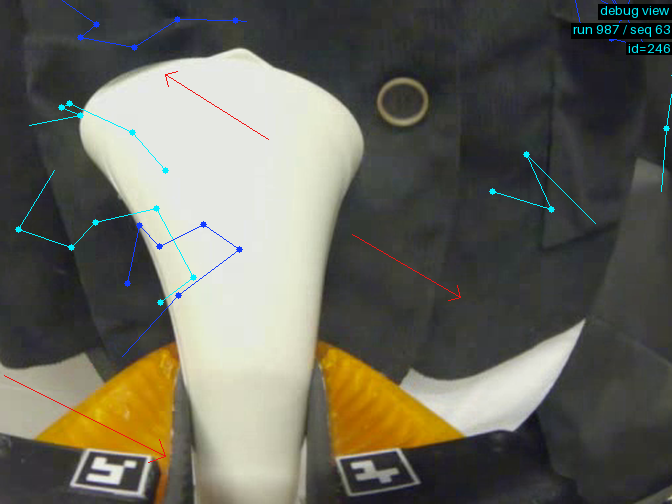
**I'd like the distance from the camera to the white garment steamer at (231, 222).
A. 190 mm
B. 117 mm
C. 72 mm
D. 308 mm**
B

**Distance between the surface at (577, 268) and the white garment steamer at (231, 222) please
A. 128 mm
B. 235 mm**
B

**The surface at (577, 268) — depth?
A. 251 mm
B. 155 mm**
A

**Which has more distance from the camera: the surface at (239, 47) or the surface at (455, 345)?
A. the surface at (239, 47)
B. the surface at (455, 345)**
B

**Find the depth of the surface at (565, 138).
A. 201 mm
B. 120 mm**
A

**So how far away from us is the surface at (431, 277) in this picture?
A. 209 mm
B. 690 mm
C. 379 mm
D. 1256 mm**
A

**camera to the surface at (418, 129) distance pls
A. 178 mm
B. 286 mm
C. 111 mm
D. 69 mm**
A

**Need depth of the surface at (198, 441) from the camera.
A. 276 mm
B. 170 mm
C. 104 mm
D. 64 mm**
C

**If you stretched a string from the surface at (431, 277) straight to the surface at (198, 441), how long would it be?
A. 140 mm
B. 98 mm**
A

